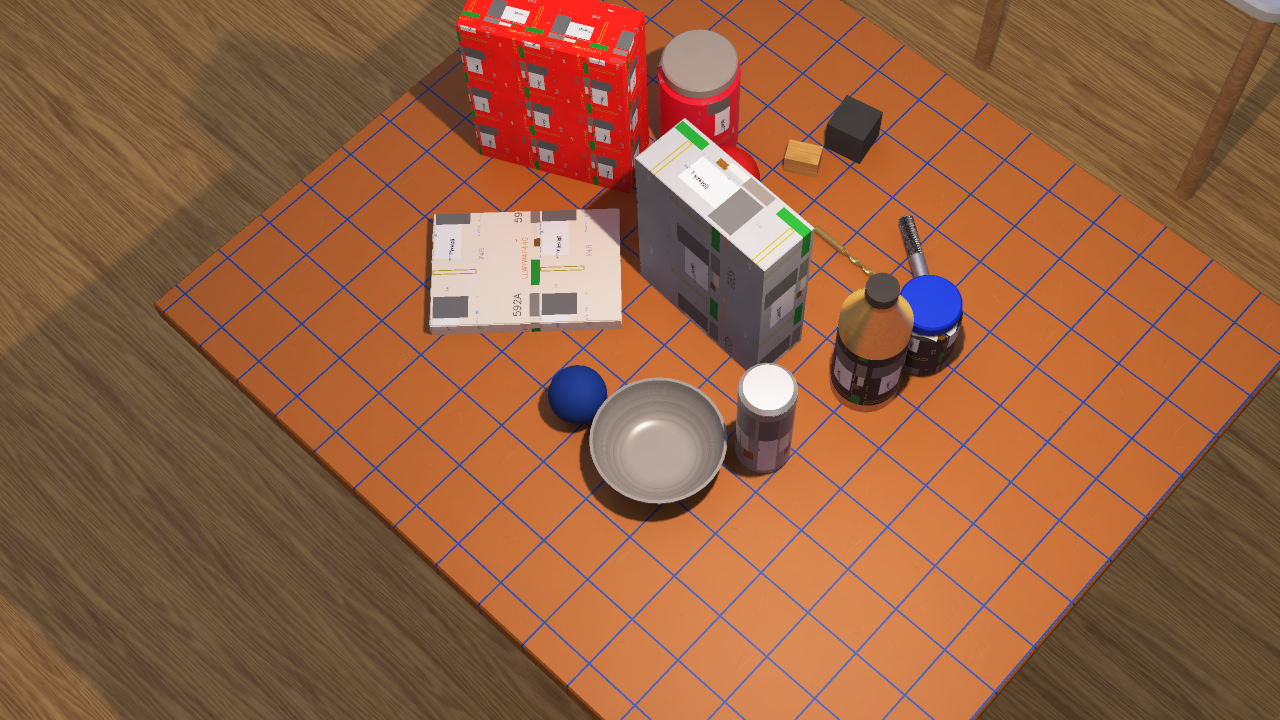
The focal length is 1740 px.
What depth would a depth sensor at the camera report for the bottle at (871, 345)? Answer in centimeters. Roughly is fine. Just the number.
156
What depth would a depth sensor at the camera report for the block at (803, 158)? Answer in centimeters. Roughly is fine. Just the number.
178
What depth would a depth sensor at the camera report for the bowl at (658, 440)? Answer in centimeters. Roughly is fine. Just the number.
166
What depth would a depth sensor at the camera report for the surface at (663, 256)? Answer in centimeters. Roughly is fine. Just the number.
167
